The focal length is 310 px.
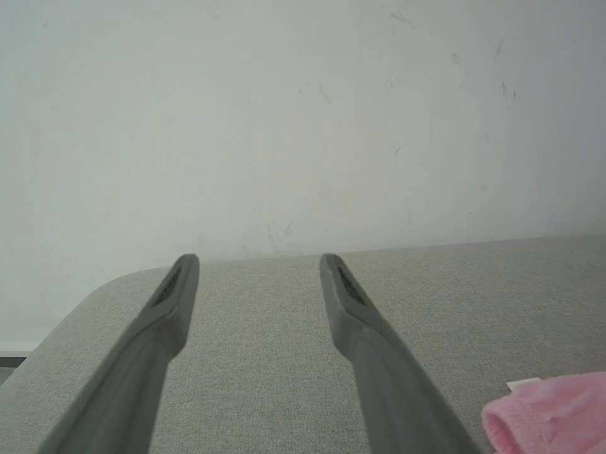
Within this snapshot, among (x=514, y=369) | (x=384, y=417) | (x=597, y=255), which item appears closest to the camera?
(x=384, y=417)

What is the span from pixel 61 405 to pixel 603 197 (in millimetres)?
860

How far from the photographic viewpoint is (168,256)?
641 millimetres

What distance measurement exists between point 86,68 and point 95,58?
1.02 inches

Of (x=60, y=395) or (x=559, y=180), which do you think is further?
(x=559, y=180)

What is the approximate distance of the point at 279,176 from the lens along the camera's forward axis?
0.572 m

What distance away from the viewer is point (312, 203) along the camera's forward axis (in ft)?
1.952

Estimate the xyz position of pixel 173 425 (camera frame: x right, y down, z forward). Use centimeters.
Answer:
(-10.0, 15.5, 23.3)

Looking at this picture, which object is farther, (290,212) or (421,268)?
(290,212)

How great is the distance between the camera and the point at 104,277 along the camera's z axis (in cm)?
66.8

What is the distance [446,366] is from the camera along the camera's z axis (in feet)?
0.857

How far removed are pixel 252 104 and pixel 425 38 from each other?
28.5 cm

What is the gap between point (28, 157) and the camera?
0.544 m

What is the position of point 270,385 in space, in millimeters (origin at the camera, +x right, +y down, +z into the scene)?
(-27, 131, 258)

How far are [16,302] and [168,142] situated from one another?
61.1cm

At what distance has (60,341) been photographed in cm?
35.1

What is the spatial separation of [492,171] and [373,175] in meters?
0.206

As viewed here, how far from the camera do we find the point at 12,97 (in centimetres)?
49.6

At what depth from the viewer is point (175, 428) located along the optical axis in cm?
23.1

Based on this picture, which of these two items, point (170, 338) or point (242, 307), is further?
point (242, 307)

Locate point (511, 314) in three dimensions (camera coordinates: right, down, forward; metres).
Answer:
(0.197, 0.083, 0.312)

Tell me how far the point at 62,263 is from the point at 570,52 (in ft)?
3.379

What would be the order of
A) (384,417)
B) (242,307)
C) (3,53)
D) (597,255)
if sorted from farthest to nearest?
(3,53) > (597,255) > (242,307) > (384,417)
